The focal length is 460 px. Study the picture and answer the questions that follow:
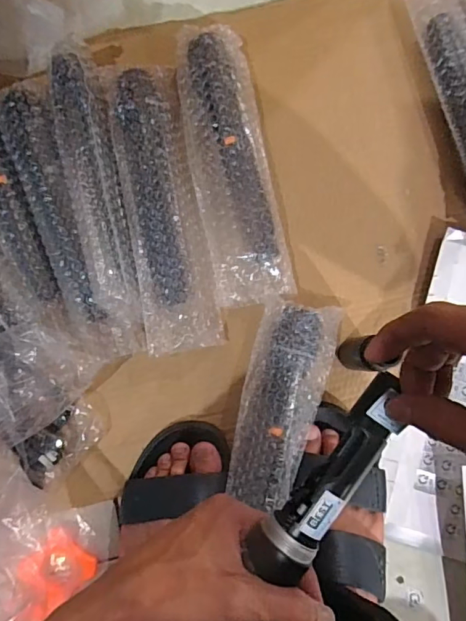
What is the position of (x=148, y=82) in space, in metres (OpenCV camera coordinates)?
(-0.086, -0.233, 0.474)

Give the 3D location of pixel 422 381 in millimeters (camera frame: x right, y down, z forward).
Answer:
(94, 35, 230)

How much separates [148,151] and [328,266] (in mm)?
223

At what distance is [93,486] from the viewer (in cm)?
47.0

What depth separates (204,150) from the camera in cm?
47.3

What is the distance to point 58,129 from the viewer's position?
0.457 m

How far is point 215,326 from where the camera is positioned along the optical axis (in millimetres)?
473

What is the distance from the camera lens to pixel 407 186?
50.7cm

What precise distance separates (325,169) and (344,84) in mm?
102

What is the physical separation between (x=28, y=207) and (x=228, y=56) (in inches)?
10.02

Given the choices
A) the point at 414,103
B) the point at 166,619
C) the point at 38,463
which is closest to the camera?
the point at 166,619

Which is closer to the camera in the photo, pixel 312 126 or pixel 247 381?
pixel 247 381

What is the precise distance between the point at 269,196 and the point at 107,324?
0.207 metres

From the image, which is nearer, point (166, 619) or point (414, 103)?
point (166, 619)

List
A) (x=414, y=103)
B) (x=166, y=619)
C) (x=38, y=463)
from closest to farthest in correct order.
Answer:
(x=166, y=619), (x=38, y=463), (x=414, y=103)

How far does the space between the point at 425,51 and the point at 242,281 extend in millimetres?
327

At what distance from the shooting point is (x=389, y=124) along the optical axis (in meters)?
0.516

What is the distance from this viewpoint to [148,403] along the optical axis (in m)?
0.481

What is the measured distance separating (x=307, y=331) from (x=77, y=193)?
25.5 cm

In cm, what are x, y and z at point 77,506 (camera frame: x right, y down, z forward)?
(-15.5, 19.7, 46.4)

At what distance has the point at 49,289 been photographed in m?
0.458

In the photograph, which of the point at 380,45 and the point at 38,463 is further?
the point at 380,45

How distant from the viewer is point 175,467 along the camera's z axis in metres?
0.446
